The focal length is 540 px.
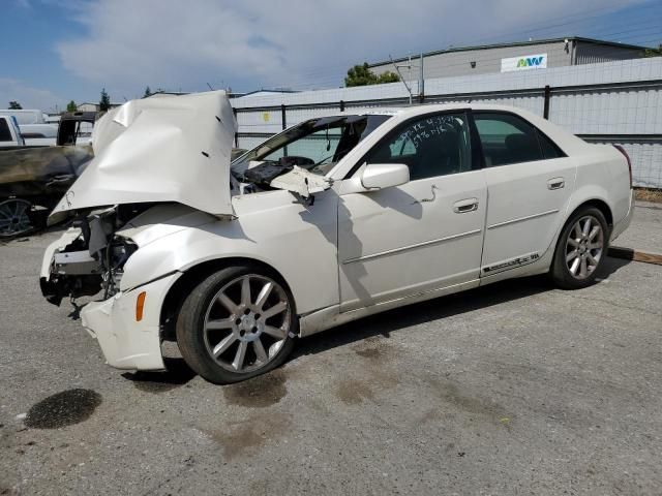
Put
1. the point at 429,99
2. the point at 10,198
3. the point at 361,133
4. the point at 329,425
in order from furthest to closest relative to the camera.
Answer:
1. the point at 429,99
2. the point at 10,198
3. the point at 361,133
4. the point at 329,425

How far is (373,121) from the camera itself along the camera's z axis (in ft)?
13.0

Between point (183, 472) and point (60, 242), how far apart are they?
2.23 meters

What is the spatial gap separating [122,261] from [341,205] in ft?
4.69

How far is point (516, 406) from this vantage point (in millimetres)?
3012

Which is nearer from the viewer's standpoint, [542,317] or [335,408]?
[335,408]

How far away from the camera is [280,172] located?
3.80m

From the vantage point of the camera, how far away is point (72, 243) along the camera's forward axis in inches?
153

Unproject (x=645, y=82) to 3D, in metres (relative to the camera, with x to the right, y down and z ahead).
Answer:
(5.45, -2.87, 9.41)

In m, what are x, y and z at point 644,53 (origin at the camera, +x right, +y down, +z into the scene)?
(23.03, -14.31, 39.88)

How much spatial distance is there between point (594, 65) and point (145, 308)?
10404 mm

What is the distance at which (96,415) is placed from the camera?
3.06 m

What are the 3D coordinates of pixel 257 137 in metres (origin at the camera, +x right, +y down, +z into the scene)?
(-2.28, -3.40, 16.78)

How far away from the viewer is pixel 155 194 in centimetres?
312

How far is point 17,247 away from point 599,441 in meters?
8.08

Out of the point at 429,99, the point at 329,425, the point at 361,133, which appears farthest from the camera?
the point at 429,99

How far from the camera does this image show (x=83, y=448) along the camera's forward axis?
275cm

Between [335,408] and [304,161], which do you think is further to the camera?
[304,161]

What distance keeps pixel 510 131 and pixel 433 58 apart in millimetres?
41412

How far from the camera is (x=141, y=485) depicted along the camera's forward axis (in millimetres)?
2467

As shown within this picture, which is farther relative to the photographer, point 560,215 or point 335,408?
point 560,215

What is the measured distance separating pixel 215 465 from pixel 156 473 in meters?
0.27

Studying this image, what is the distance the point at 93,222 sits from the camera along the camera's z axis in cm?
350
